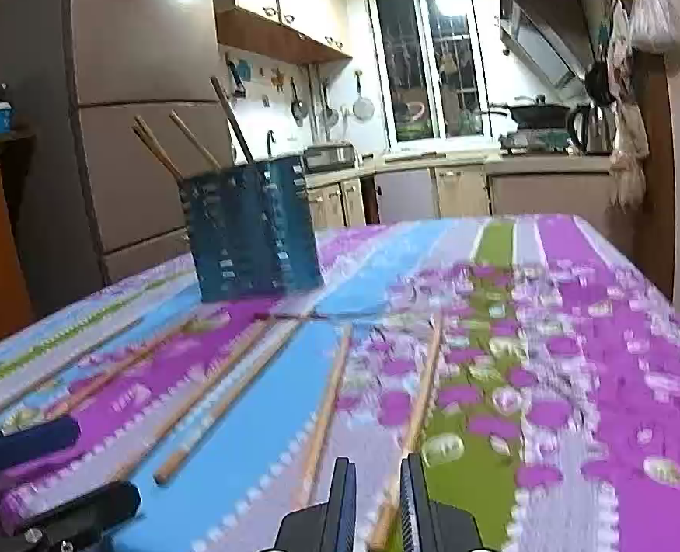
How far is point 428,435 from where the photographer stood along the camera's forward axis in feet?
0.644

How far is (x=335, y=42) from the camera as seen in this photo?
9.932ft

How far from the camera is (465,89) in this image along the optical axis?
336.4 cm

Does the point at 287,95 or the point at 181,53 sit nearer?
the point at 181,53

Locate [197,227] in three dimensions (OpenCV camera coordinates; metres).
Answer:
(-0.152, -0.054, 0.498)

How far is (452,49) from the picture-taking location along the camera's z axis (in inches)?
130.06

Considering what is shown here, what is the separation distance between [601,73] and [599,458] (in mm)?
1480

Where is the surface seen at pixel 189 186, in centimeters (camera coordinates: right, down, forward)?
(-16.0, -9.8, 48.7)

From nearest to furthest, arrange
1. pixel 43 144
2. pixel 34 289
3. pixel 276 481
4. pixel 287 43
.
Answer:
pixel 276 481, pixel 43 144, pixel 34 289, pixel 287 43

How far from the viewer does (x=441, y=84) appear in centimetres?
340.5

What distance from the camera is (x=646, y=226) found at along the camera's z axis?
1320 millimetres

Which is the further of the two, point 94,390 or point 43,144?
point 43,144

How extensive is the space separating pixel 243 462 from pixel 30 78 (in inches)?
48.70

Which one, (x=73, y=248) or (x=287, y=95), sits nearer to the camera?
(x=73, y=248)

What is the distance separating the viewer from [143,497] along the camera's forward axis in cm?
18.3

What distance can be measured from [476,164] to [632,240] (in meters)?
1.597

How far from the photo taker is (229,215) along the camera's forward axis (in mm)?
476

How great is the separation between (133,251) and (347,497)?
3.566 feet

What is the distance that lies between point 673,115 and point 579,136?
0.531 m

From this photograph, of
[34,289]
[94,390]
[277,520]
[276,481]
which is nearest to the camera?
[277,520]

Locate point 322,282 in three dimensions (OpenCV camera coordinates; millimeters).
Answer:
(-18, 6, 501)

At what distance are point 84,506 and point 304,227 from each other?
361mm

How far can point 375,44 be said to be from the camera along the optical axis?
132.38 inches
